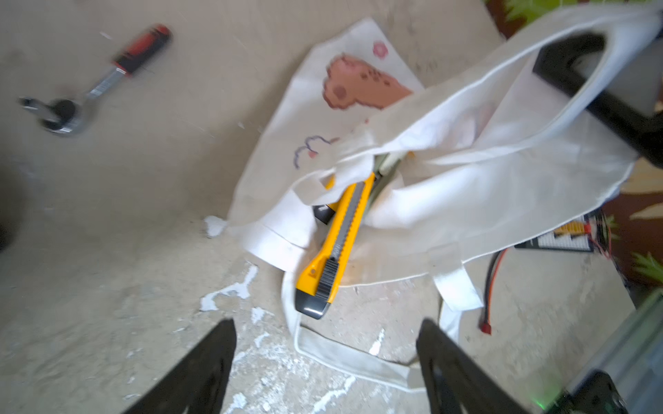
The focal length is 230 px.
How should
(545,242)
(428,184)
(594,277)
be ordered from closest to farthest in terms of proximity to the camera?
(428,184) → (545,242) → (594,277)

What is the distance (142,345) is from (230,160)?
0.607 ft

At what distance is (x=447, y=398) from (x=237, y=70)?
33.3 centimetres

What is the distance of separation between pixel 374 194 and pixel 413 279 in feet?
0.385

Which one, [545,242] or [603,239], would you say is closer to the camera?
[545,242]

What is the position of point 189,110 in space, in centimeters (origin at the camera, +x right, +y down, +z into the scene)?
(-15.6, -9.7, 26.0)

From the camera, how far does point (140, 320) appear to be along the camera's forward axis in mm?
215

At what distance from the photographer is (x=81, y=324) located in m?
0.204

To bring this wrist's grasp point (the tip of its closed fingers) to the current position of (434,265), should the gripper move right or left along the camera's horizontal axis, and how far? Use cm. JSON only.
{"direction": "right", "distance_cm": 8.9}

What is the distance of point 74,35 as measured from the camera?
0.801ft

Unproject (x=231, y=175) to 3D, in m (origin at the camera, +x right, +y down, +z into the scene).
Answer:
(-0.109, -0.030, 0.259)

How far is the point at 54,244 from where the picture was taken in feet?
0.688

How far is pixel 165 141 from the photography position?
0.814 feet

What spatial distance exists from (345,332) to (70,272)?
0.878ft

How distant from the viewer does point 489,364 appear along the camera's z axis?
0.299m

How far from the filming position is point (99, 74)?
0.244 m

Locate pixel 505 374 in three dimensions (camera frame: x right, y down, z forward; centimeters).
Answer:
(23.0, 20.9, 30.1)

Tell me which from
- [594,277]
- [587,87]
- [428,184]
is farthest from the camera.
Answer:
[594,277]

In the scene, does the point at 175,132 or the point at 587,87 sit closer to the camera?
the point at 587,87

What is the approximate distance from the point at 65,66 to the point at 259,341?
33.1cm

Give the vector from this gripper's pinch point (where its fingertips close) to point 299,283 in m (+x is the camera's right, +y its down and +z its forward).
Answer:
(-0.028, 0.022, 0.127)

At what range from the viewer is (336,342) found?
0.836 ft

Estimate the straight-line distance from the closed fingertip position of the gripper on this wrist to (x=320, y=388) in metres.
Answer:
0.199

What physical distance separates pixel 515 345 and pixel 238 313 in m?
0.361

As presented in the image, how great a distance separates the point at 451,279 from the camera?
18.6 cm

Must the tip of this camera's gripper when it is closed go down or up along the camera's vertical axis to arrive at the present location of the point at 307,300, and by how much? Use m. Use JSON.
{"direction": "down", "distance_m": 0.036}

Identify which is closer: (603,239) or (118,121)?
(118,121)
